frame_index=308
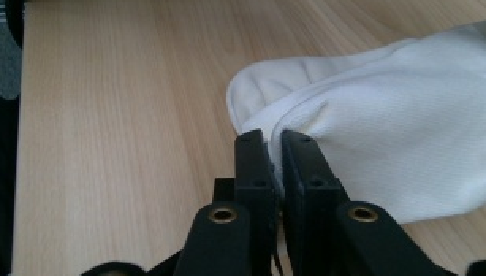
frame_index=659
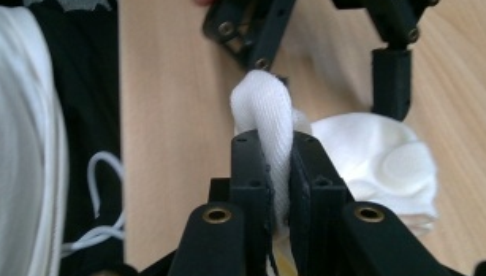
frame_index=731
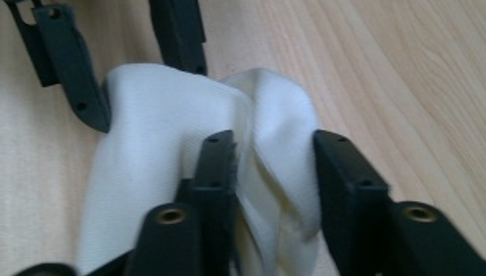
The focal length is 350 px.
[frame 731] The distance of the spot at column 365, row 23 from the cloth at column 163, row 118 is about 14.8 cm.
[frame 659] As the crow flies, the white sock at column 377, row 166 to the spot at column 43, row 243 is 17.3 cm.
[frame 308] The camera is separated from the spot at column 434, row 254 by 16.5 cm.
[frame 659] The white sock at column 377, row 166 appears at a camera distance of 16.7 cm.
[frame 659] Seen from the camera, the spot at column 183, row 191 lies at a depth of 16.7 cm.
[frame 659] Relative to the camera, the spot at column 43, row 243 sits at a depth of 17.7 cm.
